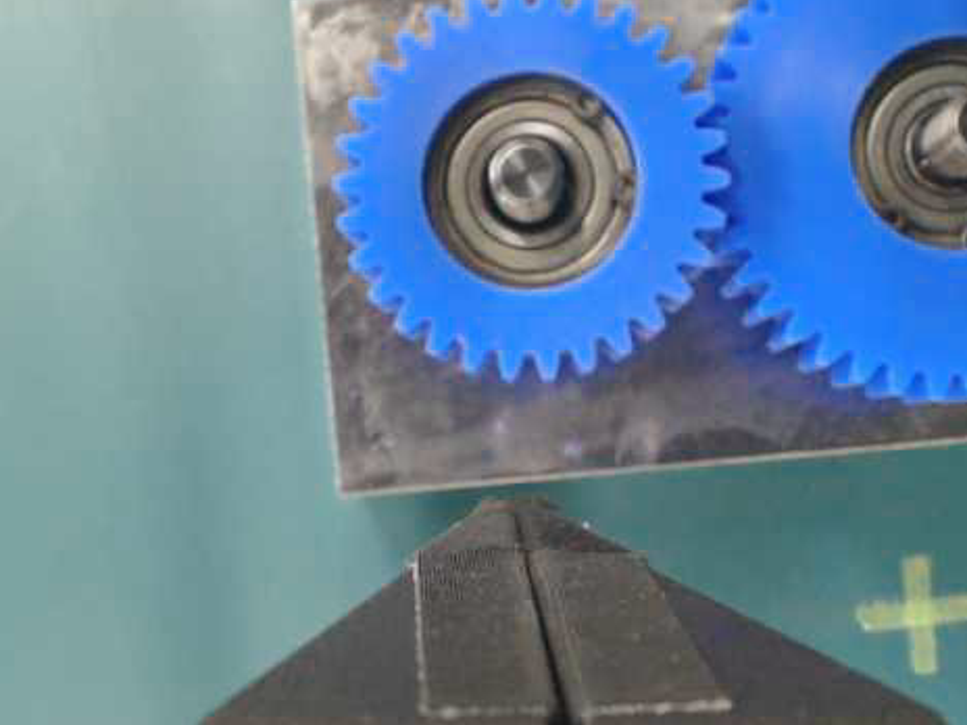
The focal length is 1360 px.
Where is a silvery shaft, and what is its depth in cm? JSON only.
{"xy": [526, 176], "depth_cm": 20.7}
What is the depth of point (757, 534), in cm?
28.6
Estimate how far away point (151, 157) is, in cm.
29.1
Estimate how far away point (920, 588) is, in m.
0.284
